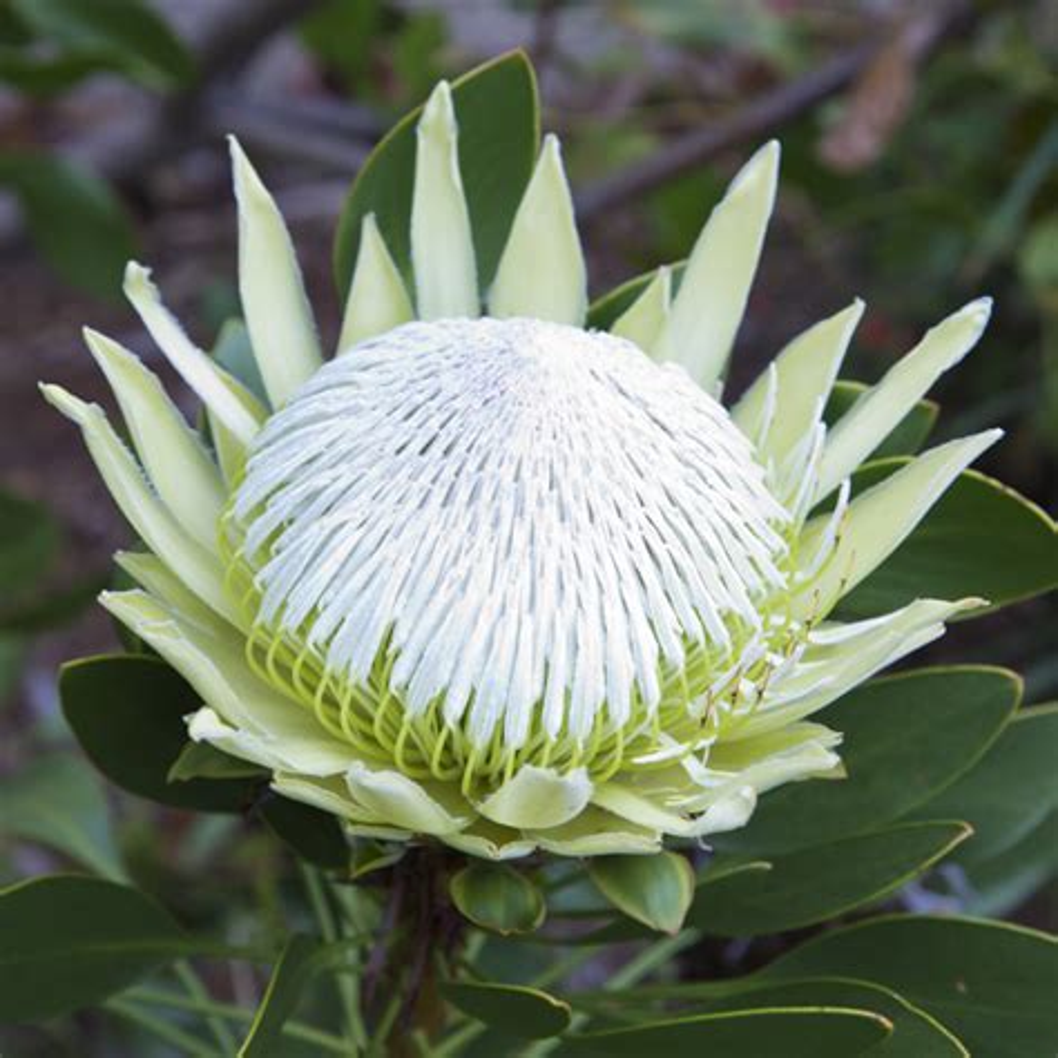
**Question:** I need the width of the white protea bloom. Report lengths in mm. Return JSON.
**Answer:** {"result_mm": 142}

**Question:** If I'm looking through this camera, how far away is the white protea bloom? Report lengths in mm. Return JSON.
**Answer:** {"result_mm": 416}

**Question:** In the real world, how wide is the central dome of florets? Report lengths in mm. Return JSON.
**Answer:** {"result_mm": 90}

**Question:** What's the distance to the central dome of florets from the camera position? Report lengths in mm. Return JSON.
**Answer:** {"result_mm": 416}

